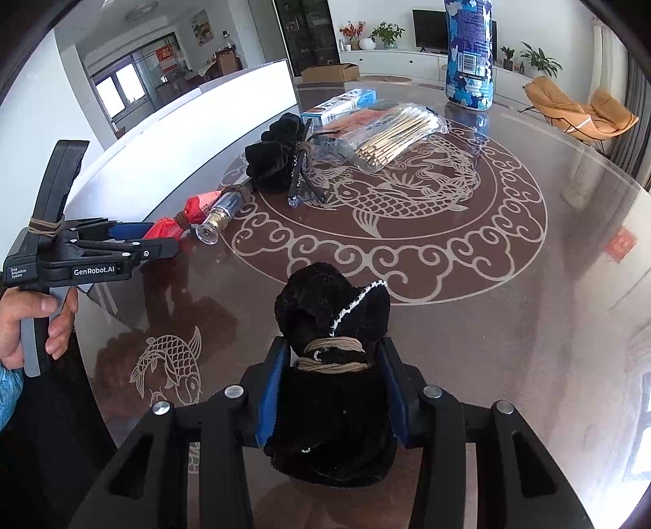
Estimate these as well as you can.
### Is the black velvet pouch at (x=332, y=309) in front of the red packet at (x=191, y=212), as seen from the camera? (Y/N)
Y

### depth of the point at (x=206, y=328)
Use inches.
Approx. 6.5 in

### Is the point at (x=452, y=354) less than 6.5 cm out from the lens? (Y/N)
N

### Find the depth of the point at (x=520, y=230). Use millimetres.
Approx. 166 mm

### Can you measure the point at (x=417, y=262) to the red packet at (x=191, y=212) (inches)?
Approx. 8.1 in

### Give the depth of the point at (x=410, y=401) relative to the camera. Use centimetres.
Approx. 6.8 cm

